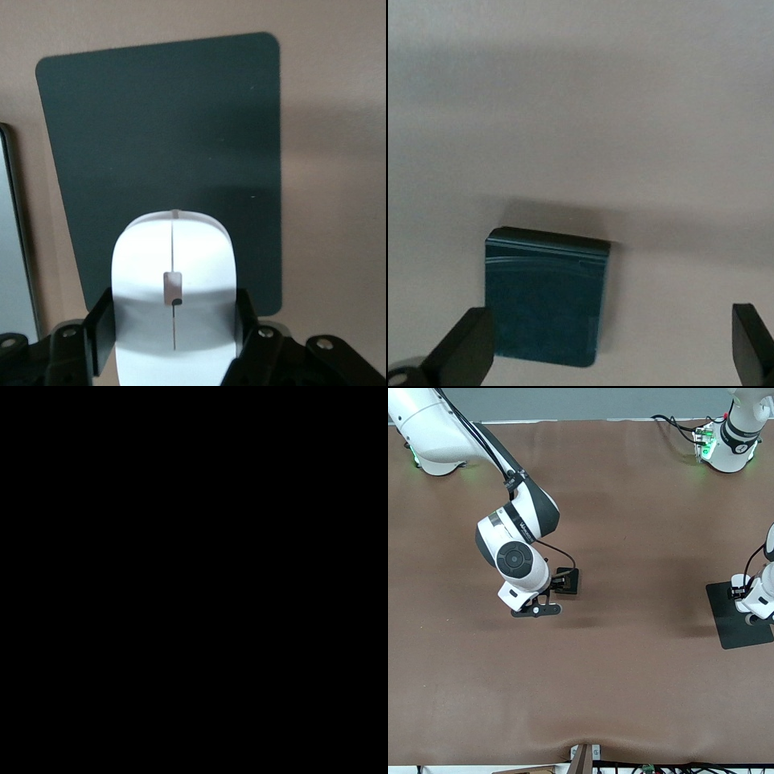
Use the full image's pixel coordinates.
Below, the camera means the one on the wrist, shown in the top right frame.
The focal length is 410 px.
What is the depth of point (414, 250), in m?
0.257
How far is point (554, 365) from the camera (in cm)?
27.9
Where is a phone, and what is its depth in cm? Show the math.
Location: (549, 305)
Opposite edges: (485, 289), (601, 304)
Span in pixels = √((601 - 485)² + (304 - 289)²) = 117 px
Actual span ≈ 7.0 cm
Depth = focal length · actual span / span in pixels = 410 · 7.0 / 117 = 24.5 cm
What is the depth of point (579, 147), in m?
0.233
